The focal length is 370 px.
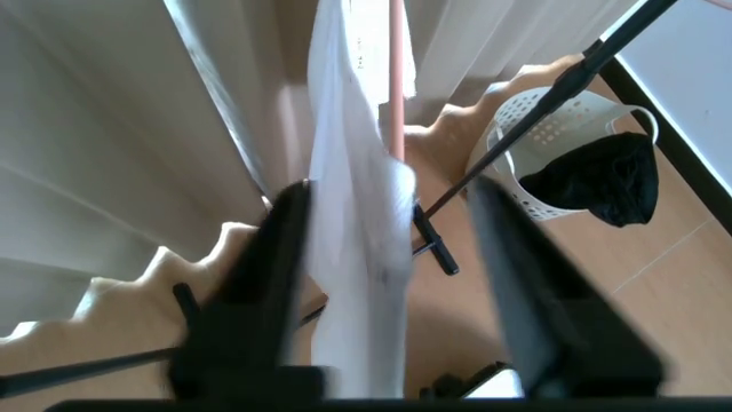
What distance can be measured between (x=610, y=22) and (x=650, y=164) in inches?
26.40

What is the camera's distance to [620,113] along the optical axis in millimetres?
1043

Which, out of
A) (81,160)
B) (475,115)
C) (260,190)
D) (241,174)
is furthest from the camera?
(475,115)

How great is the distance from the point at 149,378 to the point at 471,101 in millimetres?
1362

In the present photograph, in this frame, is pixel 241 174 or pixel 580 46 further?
pixel 580 46

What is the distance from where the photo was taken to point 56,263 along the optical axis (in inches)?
29.10

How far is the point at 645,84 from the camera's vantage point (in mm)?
1385

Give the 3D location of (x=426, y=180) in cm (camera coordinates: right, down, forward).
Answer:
(22.3, -8.7, 130.5)

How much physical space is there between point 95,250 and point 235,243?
0.406 metres

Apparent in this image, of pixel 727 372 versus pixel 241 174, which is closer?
pixel 241 174

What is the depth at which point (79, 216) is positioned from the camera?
0.689 metres

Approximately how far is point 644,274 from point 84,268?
1.676 meters

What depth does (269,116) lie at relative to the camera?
0.659 meters

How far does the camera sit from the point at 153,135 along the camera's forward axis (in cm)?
59.0

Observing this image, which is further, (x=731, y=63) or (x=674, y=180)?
(x=674, y=180)

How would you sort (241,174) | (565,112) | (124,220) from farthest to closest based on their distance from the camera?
1. (565,112)
2. (241,174)
3. (124,220)

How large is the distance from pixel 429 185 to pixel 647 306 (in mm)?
842

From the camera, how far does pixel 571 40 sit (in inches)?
52.44

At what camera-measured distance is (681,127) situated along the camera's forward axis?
1344mm

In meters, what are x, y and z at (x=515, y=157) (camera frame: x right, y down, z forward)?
(0.550, -0.172, 1.337)

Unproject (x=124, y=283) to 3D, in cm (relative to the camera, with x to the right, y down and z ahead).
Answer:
(-71.8, 23.6, 111.6)

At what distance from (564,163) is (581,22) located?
50.2cm

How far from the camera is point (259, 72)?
53.0 cm
